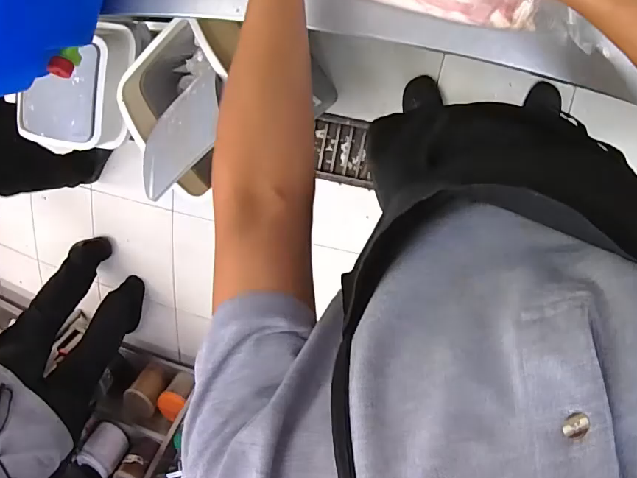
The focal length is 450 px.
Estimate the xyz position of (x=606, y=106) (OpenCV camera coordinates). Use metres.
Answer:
(0.829, -0.400, 1.091)

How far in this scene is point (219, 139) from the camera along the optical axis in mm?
342

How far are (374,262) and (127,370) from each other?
163.8 centimetres

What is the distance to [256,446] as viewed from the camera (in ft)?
0.657

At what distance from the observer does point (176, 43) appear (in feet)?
2.852

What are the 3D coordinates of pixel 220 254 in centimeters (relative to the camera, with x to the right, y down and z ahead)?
(-7.2, 1.1, 32.4)

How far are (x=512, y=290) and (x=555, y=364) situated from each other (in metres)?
0.058

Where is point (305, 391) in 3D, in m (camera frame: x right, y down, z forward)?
(-0.010, 0.080, 0.232)

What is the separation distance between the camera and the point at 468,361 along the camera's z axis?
19.4 cm

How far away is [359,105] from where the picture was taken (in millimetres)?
1288

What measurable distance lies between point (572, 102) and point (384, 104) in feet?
1.841

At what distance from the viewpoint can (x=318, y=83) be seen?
1308 mm

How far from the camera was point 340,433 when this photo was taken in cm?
19.9

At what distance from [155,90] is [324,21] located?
1.812 feet

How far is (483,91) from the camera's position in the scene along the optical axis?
45.90 inches

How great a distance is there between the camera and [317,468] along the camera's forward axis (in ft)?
0.633
